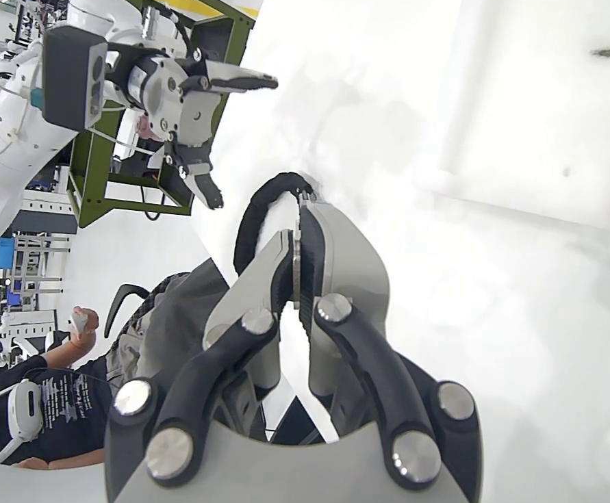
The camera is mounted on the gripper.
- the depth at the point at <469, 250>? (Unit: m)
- 0.302 m
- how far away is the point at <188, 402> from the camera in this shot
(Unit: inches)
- 2.7 in
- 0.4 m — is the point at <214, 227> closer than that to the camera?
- Nope
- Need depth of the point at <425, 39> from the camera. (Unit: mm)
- 335 mm
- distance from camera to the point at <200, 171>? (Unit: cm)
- 32.1 cm
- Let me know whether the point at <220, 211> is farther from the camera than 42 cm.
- Yep
